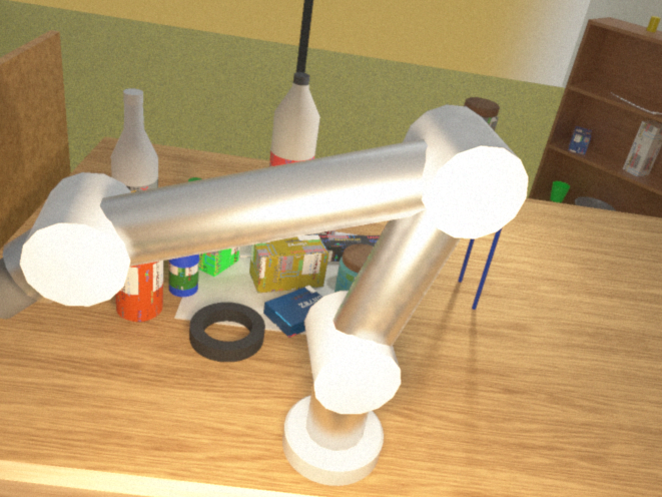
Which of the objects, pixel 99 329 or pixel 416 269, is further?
pixel 99 329

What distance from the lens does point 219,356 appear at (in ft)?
3.076

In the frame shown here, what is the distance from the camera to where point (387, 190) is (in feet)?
1.996

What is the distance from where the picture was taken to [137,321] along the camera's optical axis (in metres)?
0.988

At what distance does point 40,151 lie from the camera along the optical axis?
4.683 ft

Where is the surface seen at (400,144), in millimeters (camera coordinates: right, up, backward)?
(70, 104, -626)

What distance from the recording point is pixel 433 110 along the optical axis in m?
0.654

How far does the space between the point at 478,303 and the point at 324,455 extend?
1.648 feet

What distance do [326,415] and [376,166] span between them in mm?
325

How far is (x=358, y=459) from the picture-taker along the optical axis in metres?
0.786

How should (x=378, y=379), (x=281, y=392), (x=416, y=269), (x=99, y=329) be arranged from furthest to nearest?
(x=99, y=329), (x=281, y=392), (x=378, y=379), (x=416, y=269)

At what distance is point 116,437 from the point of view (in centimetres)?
80.8

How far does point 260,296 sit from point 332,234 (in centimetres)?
21.6

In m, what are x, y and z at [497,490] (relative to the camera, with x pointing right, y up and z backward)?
(0.216, -0.314, -0.818)

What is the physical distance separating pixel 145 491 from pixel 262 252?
1.762 feet

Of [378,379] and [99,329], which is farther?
[99,329]

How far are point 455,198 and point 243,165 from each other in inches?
39.28

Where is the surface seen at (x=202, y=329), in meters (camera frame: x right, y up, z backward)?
(-0.195, -0.123, -0.964)

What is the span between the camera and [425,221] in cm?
63.1

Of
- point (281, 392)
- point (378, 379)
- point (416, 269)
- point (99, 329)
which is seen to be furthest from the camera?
point (99, 329)

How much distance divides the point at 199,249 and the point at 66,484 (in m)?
0.248

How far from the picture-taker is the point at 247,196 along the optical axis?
24.30 inches
